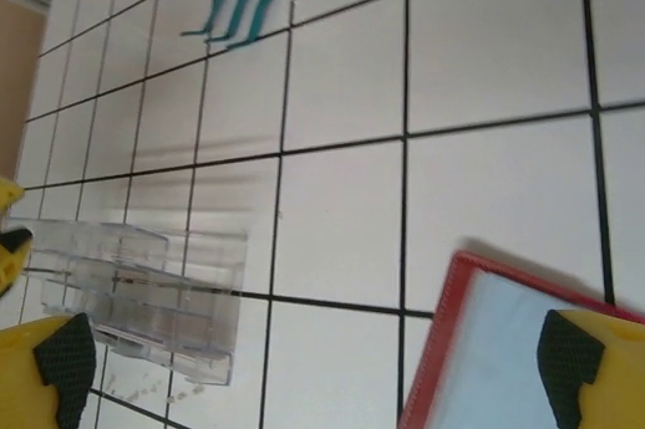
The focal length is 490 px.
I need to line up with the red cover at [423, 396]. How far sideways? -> Right: 5.8 centimetres
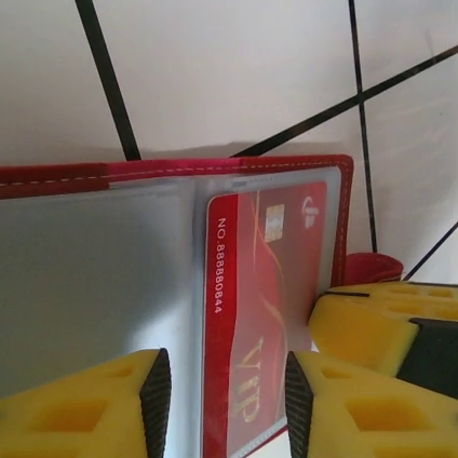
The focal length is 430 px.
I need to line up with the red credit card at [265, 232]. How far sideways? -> Right: 1.1 centimetres
